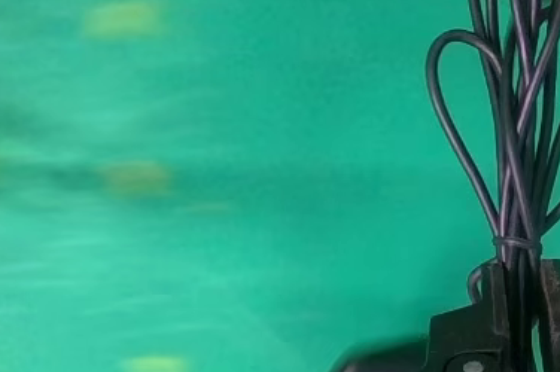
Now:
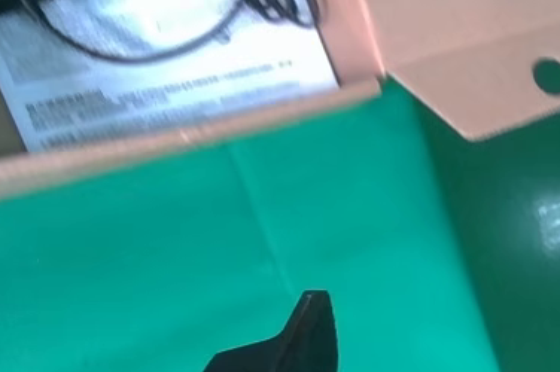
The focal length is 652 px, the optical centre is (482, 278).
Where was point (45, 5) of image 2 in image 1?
out of view
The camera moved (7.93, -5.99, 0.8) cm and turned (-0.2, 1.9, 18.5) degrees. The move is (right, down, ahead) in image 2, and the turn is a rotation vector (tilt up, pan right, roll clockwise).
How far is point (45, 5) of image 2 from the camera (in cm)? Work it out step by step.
Same point in image 1: out of view, so can't triangulate
Depth by eye ~ 28.5 cm
